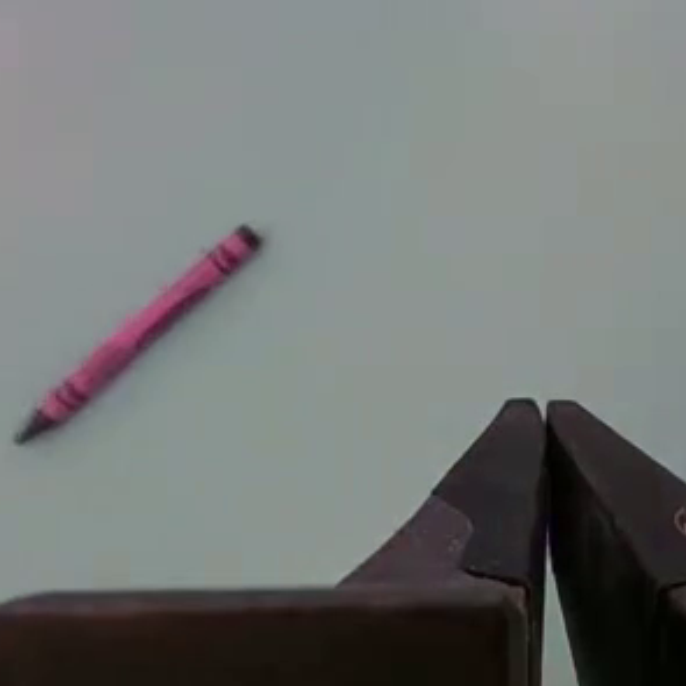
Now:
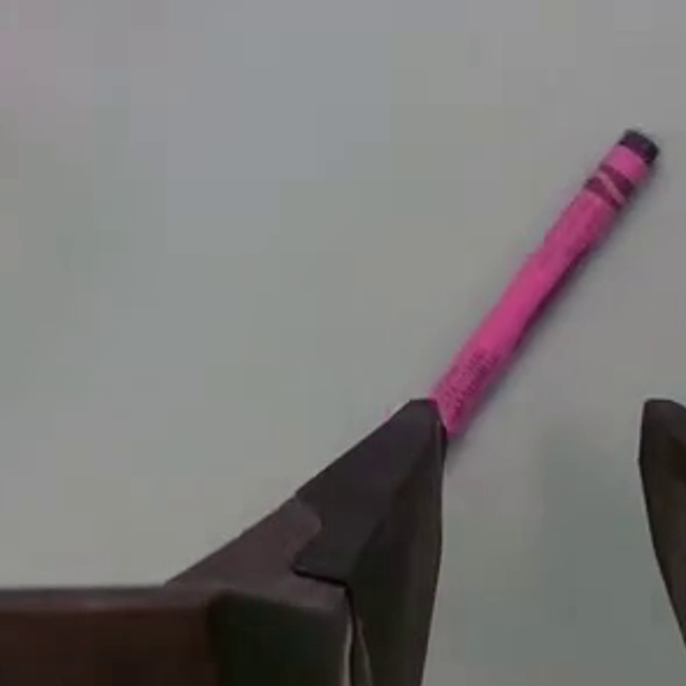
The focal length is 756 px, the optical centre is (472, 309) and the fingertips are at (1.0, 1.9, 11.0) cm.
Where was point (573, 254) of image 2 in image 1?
[187, 294]
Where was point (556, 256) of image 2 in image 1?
[177, 293]
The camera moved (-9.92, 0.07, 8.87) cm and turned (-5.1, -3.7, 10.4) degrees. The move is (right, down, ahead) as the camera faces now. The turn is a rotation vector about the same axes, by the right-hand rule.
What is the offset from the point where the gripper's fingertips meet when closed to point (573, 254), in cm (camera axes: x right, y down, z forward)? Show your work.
Match in image 1: (187, 294)
Lens distortion: small
Without the rotation = (187, 294) rotated by (5.1, 3.7, -10.4) degrees = (236, 274)
Disparity in x = 236 - 573 = -337 px
Pixels from centre = 236 - 472 = -236 px
Depth = (focal length * move right - pixels from centre * move ahead) / disparity = (756 * (-9.92) - (-236) * 8.87) / (-337) = (-7499.52 - (-2093.32)) / (-337) = -5406.2 / (-337) = 16.0 cm
Right of the camera = (x - centre x) * depth / focal length = (573 - 472) * 16.0 / 756 = 2.1 cm
Down from the camera = (y - centre y) * depth / focal length = (254 - 309) * 16.0 / 756 = -1.2 cm
From the fingertips = (right, down, depth) - fingertips = (2.1, -1.2, 16.0) - (1.0, 1.9, 11.0) = (1.1, -3.1, 5.0) cm
Between the fingers? no
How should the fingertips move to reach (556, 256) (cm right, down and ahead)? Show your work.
Match in image 1: (177, 293)
Lens distortion: small
Without the rotation = (177, 293) rotated by (5.1, 3.7, -10.4) degrees = (227, 275)
Disparity in x = 227 - 556 = -329 px
Pixels from centre = 227 - 472 = -245 px
Depth = (focal length * move right - pixels from centre * move ahead) / disparity = (756 * (-9.92) - (-245) * 8.87) / (-329) = (-7499.52 - (-2173.15)) / (-329) = -5326.37 / (-329) = 16.2 cm
Right of the camera = (x - centre x) * depth / focal length = (556 - 472) * 16.2 / 756 = 1.8 cm
Down from the camera = (y - centre y) * depth / focal length = (256 - 309) * 16.2 / 756 = -1.1 cm
From the fingertips = (right, down, depth) - fingertips = (1.8, -1.1, 16.2) - (1.0, 1.9, 11.0) = (0.8, -3.0, 5.2) cm
Between the fingers? no
